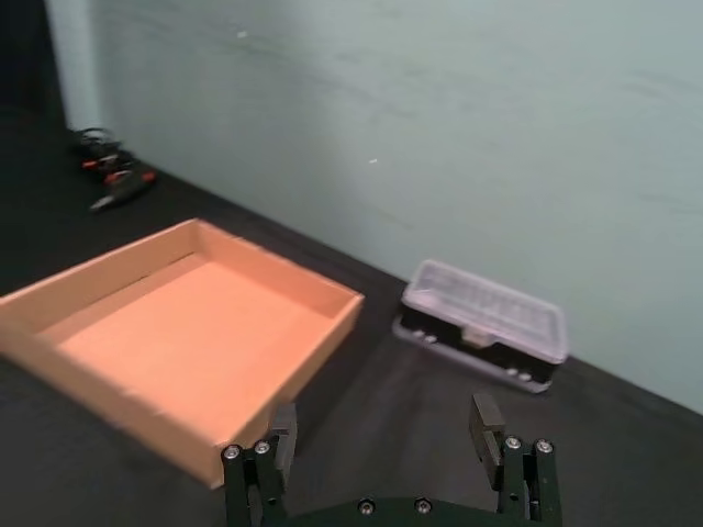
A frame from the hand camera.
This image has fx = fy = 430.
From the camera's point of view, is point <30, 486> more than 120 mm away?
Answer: Yep
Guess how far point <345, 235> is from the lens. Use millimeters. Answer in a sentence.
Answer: It's 867 mm away.
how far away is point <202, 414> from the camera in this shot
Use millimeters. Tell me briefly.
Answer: Around 303 mm.
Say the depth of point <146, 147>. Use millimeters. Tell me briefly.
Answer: Estimated at 1027 mm.
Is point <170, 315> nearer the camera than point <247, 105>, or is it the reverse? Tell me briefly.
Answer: Looks like point <170, 315>.
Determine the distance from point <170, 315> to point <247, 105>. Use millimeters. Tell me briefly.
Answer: About 596 mm.
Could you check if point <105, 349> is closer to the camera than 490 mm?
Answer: Yep
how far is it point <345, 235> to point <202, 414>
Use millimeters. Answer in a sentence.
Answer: They're about 595 mm apart.
